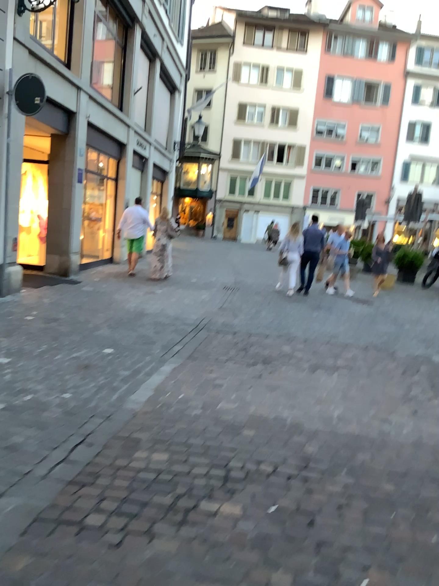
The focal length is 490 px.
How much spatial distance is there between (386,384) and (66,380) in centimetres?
296

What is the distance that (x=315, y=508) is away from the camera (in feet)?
7.77

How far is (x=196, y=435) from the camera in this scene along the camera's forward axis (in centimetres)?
312

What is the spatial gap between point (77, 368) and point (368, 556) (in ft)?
9.48

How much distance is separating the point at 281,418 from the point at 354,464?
28.7 inches

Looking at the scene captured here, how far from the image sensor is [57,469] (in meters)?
2.57

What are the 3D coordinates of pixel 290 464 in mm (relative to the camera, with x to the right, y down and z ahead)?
(416, 1031, 2811)

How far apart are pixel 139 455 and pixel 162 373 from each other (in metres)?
1.60

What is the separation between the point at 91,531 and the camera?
2.06m

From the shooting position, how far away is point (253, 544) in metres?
2.04

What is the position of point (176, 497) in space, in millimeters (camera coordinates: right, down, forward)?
(-208, 1028, 2375)

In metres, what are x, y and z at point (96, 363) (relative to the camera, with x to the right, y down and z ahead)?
(-1.11, 0.70, 4.41)

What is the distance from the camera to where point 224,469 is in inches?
106

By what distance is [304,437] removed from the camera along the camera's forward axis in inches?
127

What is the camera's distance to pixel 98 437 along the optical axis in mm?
2988

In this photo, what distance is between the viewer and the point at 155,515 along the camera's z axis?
2.21 meters
